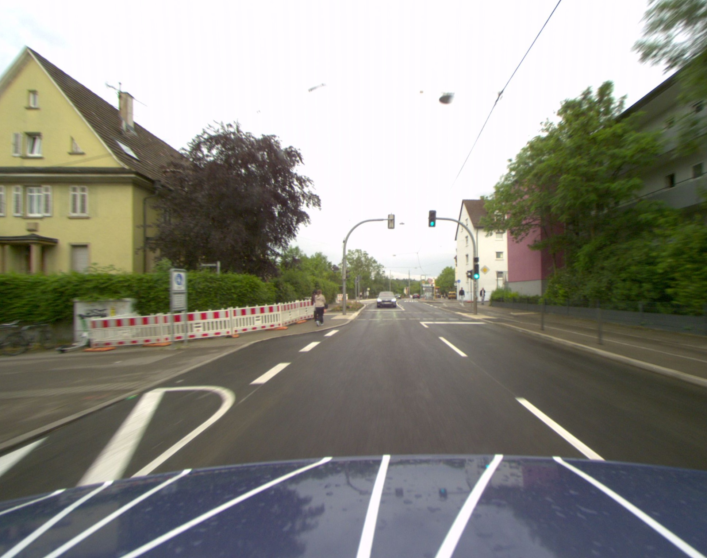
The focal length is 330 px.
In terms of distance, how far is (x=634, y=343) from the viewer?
29.5 ft

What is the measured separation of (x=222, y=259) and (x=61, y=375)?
8090 mm

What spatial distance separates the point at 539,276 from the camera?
71.5 ft

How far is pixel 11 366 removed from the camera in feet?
34.7

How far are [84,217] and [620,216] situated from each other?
26.3 meters

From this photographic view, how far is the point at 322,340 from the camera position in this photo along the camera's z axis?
38.3ft

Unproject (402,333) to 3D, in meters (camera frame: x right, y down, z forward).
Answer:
(1.92, 2.03, 12.19)

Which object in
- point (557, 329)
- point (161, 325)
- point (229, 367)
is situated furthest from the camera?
point (557, 329)

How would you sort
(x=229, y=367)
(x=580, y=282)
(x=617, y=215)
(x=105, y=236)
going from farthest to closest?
(x=105, y=236) → (x=580, y=282) → (x=617, y=215) → (x=229, y=367)

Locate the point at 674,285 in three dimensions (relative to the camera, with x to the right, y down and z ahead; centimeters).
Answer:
(1105, 20, 1029)

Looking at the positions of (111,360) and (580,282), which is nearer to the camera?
(111,360)

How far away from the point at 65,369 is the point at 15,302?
711 centimetres

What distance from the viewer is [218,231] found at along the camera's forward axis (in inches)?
648

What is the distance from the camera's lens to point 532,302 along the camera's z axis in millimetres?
21470

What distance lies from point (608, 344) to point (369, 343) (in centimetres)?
695

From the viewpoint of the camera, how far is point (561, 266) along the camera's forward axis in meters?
21.3

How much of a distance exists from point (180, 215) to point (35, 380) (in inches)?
410

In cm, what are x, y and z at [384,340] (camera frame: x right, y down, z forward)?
(106, 200, 1062)

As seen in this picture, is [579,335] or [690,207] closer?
[579,335]

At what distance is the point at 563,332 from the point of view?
37.0 feet

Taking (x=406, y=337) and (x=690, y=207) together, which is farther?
(x=690, y=207)

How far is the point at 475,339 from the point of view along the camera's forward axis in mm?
10246

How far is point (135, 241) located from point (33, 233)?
504 centimetres
